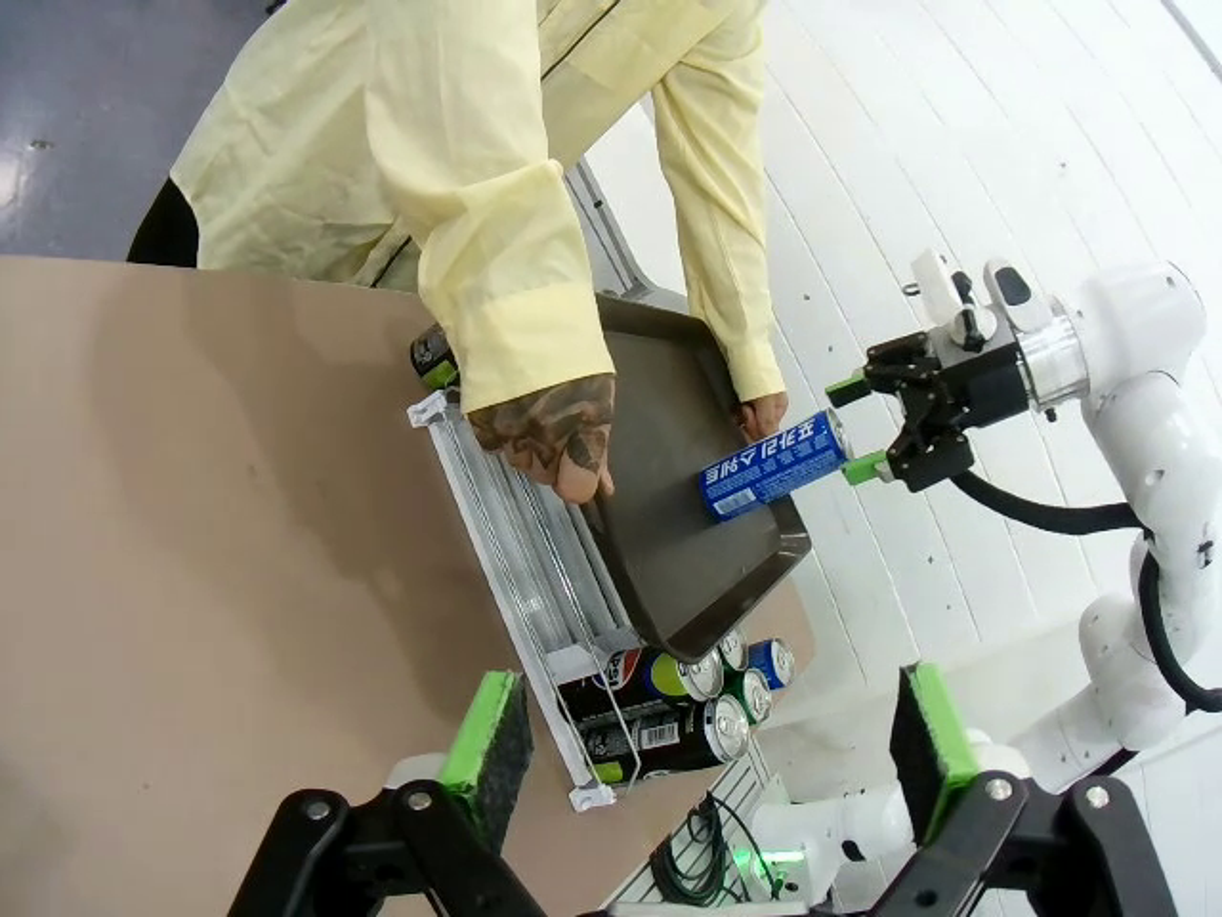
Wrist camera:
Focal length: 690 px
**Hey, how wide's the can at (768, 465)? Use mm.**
About 51 mm

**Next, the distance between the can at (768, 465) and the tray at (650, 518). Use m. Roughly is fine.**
About 0.12 m

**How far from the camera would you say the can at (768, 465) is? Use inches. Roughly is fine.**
About 23 in

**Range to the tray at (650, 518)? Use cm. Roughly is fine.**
About 53 cm

